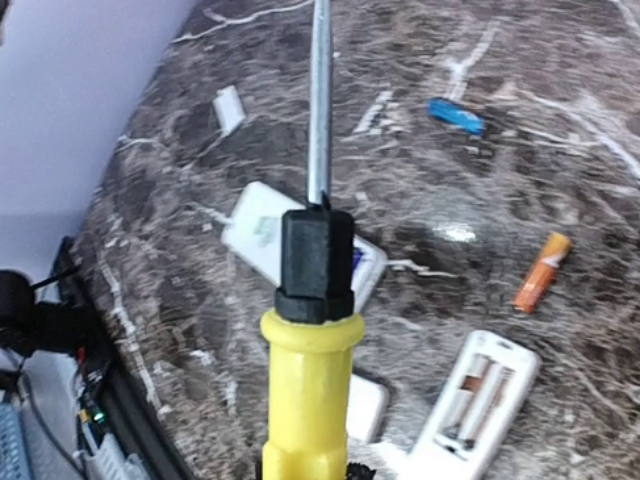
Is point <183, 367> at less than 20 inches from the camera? yes
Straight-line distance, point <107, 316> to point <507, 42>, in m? roughly 0.488 meters
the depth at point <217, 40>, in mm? roughly 499 millimeters
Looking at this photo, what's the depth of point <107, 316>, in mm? roughly 485 millimeters
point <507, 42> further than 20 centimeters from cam yes
